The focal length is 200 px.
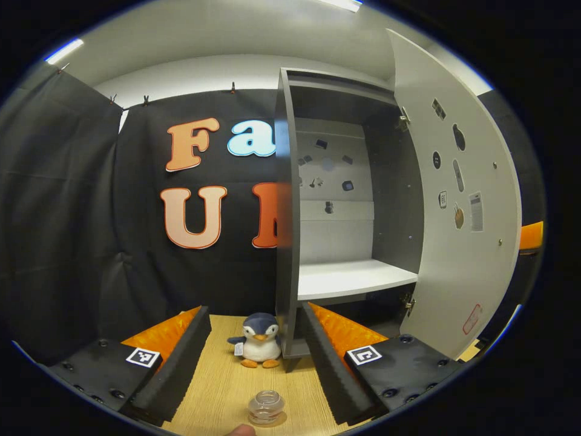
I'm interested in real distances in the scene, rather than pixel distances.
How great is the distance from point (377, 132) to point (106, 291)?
141.9cm

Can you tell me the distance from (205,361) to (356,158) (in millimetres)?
1027

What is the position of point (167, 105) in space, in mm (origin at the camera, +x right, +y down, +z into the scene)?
(-687, -791, 798)

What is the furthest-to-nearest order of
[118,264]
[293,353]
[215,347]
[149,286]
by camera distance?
[149,286] > [118,264] > [215,347] > [293,353]

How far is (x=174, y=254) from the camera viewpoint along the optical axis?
2.624ft

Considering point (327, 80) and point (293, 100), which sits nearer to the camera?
point (327, 80)

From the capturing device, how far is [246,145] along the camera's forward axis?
87.7 centimetres

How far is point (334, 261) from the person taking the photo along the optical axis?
2.301 feet

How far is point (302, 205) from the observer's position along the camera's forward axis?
0.69m

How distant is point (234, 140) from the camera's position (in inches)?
34.22

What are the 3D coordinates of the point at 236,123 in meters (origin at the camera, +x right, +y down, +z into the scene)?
(-0.258, -0.567, 0.880)

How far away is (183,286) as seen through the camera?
0.80 meters

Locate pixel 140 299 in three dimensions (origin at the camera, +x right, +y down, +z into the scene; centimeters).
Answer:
(-76.0, 50.0, 70.3)

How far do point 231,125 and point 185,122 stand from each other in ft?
0.89

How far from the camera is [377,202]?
711 millimetres

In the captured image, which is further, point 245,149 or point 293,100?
point 245,149

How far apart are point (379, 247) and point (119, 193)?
3.959 feet

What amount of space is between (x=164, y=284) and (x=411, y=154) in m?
1.23

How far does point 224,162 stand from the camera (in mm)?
847

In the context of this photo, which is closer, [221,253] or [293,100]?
[293,100]

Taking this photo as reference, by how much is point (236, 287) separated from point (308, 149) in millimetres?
756

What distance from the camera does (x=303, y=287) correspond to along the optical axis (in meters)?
0.43

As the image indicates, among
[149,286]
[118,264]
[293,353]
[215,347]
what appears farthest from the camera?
[149,286]
